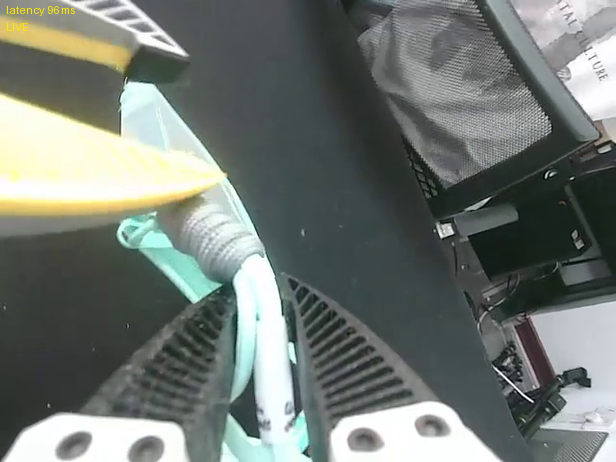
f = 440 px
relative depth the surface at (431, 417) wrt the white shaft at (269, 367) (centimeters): -2.6
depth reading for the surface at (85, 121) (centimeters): 34.0
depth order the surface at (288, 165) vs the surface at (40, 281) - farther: surface at (288, 165)
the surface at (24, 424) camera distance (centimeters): 25.8
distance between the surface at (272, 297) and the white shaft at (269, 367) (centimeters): 1.8
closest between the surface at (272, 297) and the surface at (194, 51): surface at (272, 297)
